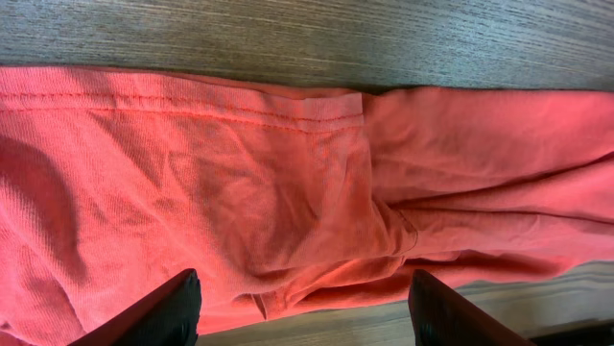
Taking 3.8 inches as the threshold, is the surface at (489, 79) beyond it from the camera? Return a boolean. True
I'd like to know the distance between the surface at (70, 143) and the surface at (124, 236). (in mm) ~54 millimeters.
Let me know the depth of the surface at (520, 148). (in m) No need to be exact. ~0.22 meters.
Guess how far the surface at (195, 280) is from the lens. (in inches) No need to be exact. ~4 inches.
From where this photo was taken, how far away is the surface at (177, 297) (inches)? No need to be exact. ~3 inches.
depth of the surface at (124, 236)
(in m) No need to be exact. ~0.16 meters.
